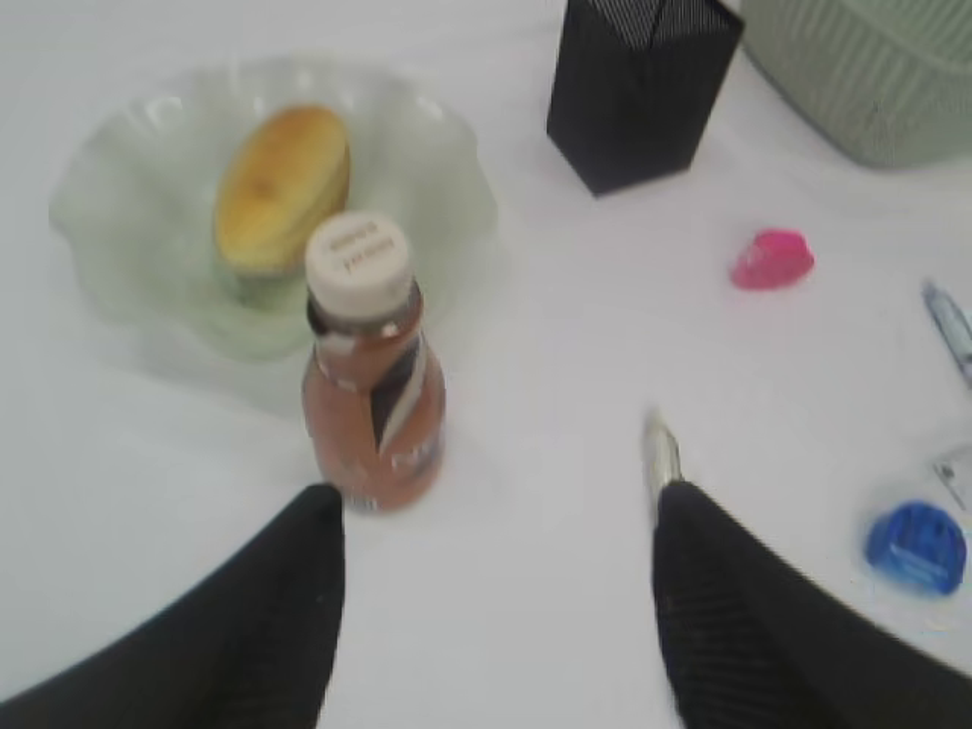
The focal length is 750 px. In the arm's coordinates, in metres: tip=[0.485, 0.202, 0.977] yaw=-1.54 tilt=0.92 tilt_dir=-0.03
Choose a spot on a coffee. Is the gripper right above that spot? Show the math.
Coffee: pixel (371, 366)
Spot straight below the gripper: (450, 700)
Offset right in the picture ≈ -0.033 m
Offset up in the picture ≈ 0.086 m
Picture right, in the arm's axes = (cos(yaw), sin(yaw)) = (cos(-1.54), sin(-1.54)) = (0.031, -1.000)
Picture up, in the arm's axes = (-sin(yaw), cos(yaw)) = (1.000, 0.031)
Move = offset right × picture right + offset up × picture up = -0.033 × (0.031, -1.000) + 0.086 × (1.000, 0.031) = (0.085, 0.036) m
Goal = tip + move = (0.485, 0.202) + (0.085, 0.036) = (0.570, 0.238) m
Distance to move = √(0.085² + 0.036²) = 0.092 m
Lined up (within 0.02 m)? 0.092 ≥ 0.02, so no
